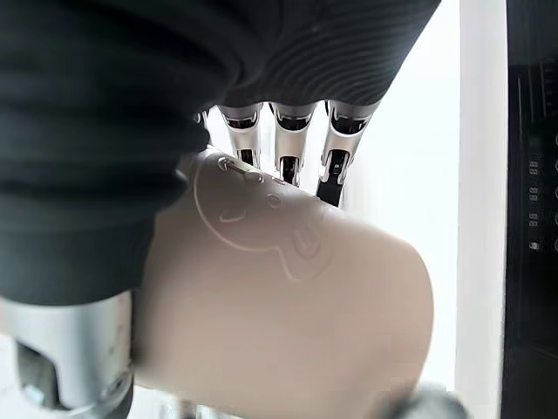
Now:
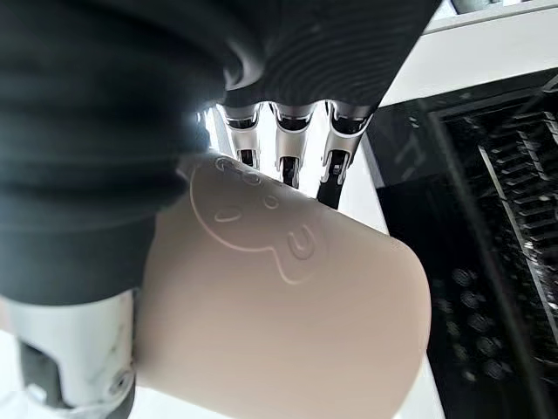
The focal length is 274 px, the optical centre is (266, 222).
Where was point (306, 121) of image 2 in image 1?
on the gripper
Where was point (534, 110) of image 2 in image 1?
out of view
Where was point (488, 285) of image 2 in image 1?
out of view
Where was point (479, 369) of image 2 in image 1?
[546, 247]
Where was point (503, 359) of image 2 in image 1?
out of view
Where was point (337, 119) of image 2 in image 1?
on the gripper
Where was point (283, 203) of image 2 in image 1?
moved
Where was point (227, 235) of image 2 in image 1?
moved
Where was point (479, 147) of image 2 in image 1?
out of view
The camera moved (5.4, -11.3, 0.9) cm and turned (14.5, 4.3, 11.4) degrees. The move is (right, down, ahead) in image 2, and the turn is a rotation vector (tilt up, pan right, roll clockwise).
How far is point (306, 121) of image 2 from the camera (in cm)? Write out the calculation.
Same point in image 1: it moves with the camera, so can't triangulate
Depth by eye ~ 13.0 cm
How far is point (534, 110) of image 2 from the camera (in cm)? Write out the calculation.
Same point in image 1: out of view, so can't triangulate
Depth by eye ~ 35.6 cm
